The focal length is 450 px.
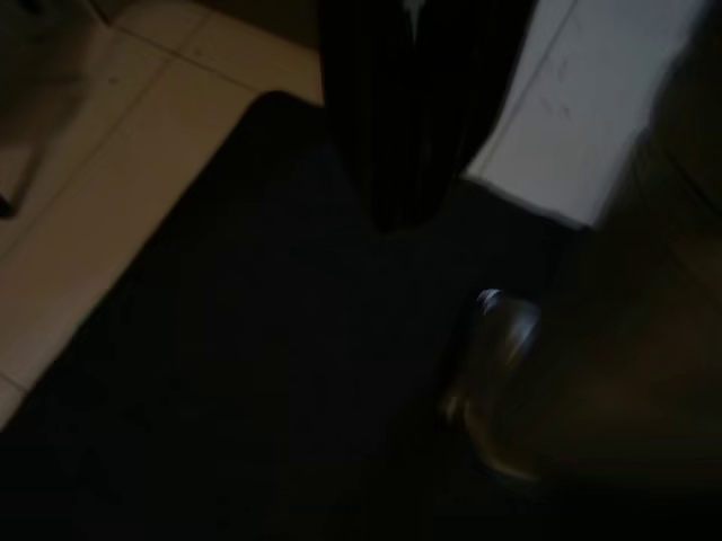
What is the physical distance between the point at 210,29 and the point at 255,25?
0.095m

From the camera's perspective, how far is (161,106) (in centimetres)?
83.1

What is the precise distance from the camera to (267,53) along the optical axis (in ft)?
2.800

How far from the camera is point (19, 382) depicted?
656 millimetres

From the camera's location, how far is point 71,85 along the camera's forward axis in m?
0.854

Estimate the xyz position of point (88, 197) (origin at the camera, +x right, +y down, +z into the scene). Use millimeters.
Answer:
(-486, -143, 790)

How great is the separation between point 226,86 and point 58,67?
0.346m

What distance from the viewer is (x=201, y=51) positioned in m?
0.867

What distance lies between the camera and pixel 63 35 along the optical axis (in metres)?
0.892

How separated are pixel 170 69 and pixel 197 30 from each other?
0.339 ft

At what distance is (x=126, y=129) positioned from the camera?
822mm

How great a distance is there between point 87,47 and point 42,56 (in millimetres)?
89

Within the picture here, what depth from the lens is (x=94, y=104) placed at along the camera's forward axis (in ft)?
2.753

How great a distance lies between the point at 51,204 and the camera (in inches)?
31.21

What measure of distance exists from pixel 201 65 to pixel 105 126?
0.699ft

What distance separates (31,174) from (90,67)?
242 millimetres

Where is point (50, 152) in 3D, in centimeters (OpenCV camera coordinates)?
(-57.4, -23.2, 81.7)

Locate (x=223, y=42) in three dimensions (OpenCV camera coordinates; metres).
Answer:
(-0.269, -0.463, 0.871)
